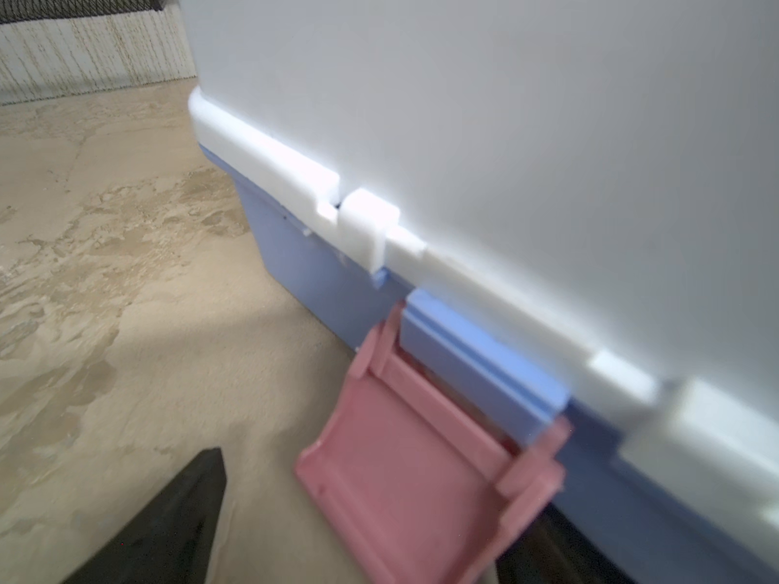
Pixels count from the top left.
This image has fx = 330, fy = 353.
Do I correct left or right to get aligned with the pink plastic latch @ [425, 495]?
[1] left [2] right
[2]
